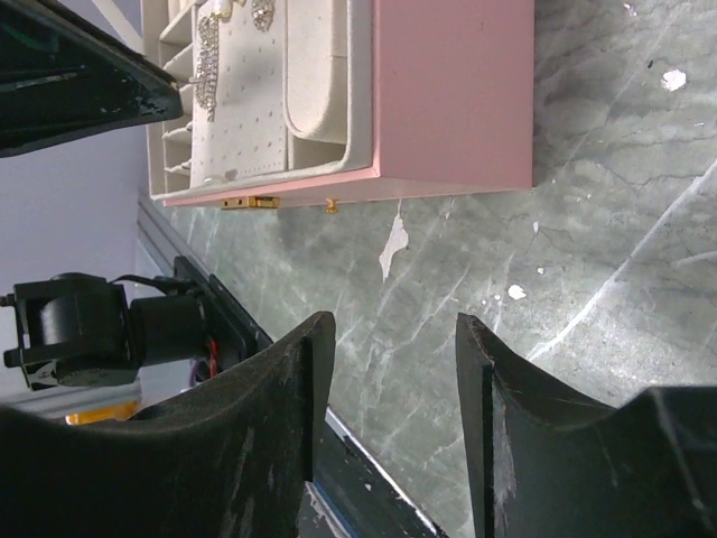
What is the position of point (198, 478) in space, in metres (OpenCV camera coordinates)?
(-0.019, 0.025, 0.059)

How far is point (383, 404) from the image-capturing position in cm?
27.7

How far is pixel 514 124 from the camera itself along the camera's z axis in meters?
0.178

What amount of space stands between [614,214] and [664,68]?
0.049 m

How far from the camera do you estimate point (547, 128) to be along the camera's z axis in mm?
180

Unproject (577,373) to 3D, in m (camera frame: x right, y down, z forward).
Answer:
(0.083, 0.040, 0.176)

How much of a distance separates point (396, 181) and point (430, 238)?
87mm

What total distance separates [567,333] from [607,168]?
6.3 cm

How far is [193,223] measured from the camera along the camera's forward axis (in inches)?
20.91

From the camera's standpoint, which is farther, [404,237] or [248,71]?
[404,237]

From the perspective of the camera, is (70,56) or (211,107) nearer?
(70,56)

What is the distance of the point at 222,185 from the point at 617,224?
16.4cm

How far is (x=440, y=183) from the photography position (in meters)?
0.158

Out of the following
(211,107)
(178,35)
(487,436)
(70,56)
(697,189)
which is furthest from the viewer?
(178,35)

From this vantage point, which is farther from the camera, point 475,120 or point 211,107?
point 211,107

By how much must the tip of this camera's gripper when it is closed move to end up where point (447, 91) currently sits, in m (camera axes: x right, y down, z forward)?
(0.018, -0.076, 0.006)

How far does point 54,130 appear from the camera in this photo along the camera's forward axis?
206 mm

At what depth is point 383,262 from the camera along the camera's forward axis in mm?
269

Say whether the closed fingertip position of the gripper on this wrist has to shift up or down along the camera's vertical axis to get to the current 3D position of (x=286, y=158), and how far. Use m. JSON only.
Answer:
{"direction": "up", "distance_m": 0.060}

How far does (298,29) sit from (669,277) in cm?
14.6

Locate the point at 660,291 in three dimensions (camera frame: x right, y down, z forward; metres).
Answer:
(0.099, 0.008, 0.149)

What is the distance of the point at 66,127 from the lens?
0.208 metres

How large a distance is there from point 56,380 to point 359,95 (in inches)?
14.50

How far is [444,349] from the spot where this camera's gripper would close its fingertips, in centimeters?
9.4

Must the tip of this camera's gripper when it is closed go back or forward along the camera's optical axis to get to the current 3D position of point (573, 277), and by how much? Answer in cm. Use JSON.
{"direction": "forward", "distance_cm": 2.6}

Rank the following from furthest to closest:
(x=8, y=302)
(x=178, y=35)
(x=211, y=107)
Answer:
(x=8, y=302) > (x=178, y=35) > (x=211, y=107)

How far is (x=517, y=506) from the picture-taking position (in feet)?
0.205
